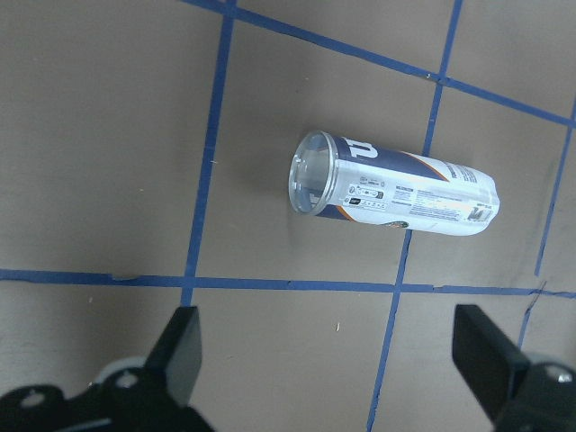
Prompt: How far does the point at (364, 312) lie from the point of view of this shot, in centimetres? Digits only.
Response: 46.9

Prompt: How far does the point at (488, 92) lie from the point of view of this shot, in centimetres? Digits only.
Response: 49.6

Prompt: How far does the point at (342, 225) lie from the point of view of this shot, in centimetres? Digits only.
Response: 43.9

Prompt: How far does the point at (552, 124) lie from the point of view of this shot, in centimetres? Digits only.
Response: 55.4

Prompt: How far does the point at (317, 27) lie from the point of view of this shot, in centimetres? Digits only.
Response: 39.2

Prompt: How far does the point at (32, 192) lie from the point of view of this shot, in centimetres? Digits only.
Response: 31.6

